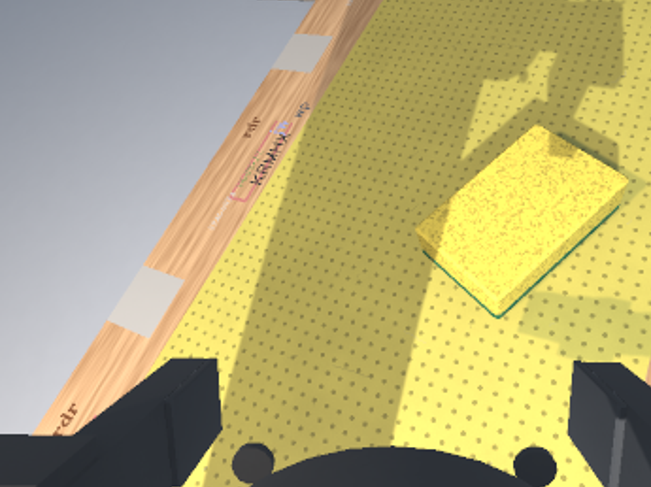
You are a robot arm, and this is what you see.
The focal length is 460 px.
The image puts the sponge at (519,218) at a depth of 26 cm.
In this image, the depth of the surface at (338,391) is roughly 28 cm.
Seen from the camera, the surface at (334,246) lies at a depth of 34 cm.
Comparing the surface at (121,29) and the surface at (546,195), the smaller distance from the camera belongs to the surface at (546,195).
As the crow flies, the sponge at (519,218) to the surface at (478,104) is 13 cm.
